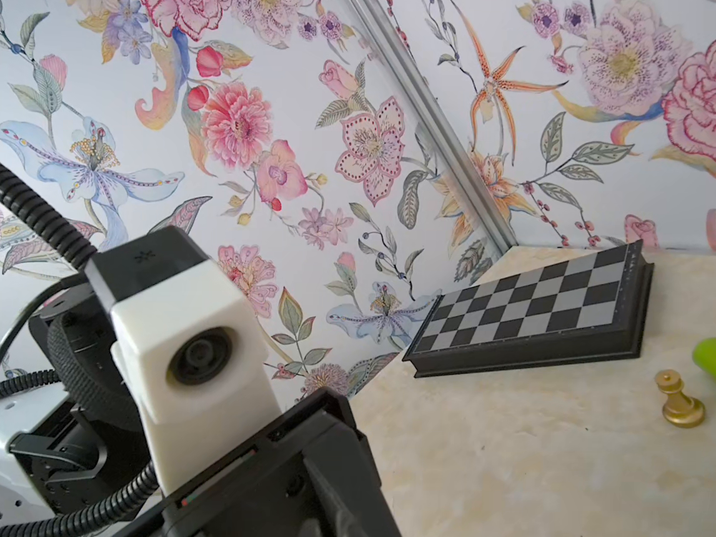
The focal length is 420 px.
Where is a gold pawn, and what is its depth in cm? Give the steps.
Location: (681, 410)
Opposite edges: (656, 376), (695, 425)
Size in pixels = sqrt((695 - 656)^2 + (425 - 376)^2) = 63 px
Actual size ≈ 5.0 cm
Depth = focal length * actual size / size in pixels = 420 * 5.0 / 63 = 33.3 cm
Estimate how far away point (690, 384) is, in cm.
38.6
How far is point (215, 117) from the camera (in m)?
0.704
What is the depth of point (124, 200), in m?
0.689
